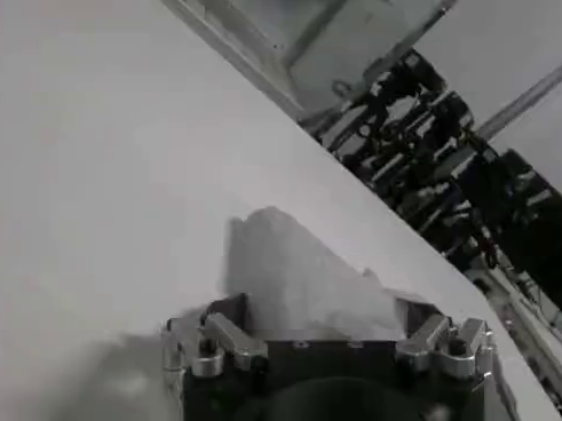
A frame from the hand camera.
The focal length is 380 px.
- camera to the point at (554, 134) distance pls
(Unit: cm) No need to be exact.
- ~199 cm
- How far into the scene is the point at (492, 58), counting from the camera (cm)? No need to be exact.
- ~164 cm
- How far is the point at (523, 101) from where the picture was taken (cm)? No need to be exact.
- ~182 cm
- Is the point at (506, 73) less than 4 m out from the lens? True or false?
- true
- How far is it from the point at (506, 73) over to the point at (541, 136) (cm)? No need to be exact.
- ~53 cm
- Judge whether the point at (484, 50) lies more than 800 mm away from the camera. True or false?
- true
